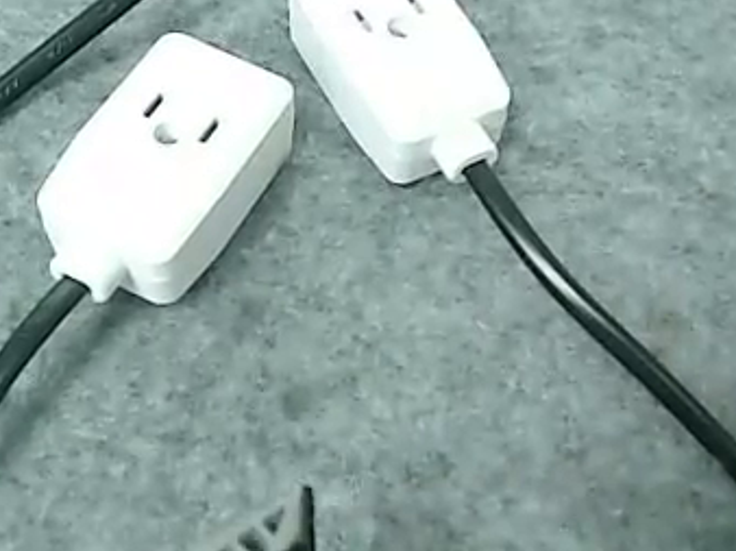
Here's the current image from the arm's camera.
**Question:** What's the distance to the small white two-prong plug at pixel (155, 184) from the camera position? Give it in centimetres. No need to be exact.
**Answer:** 17 centimetres.

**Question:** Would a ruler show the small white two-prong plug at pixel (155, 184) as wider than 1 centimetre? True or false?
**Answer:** True.

